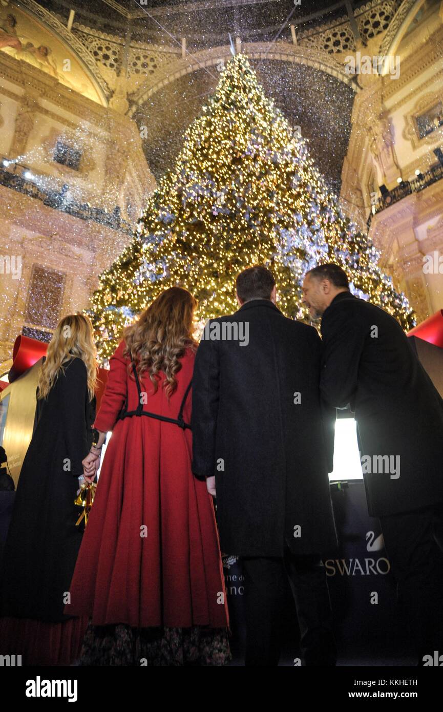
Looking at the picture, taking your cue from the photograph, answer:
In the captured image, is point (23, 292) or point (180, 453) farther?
point (23, 292)

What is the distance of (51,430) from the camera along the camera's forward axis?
2.64m

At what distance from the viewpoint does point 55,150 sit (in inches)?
371

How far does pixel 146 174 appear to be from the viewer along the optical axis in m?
9.70

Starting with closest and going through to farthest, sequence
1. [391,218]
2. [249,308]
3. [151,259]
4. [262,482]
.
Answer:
[262,482] < [249,308] < [151,259] < [391,218]

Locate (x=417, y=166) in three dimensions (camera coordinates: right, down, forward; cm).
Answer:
(353, -341, 830)

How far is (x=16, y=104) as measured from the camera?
9.11 metres

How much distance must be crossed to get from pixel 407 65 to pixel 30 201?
764 cm

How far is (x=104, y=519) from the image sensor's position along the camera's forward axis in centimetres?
193

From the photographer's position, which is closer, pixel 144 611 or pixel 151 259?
pixel 144 611

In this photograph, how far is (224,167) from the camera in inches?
256

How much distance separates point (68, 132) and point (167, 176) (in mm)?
4240

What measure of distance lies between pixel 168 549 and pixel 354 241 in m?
6.12

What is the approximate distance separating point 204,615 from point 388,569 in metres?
1.13

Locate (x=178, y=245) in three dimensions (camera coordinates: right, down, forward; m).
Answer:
(-0.59, -1.53, 6.38)

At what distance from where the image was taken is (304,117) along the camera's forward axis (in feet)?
31.1

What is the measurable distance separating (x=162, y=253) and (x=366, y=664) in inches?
209

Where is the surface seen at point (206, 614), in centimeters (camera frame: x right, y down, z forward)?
(-6, 104, 185)

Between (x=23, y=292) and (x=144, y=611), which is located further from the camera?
(x=23, y=292)

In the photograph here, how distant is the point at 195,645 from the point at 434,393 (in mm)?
1434

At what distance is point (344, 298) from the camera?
215cm

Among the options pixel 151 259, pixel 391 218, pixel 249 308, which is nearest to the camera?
pixel 249 308

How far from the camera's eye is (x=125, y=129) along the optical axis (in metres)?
9.90
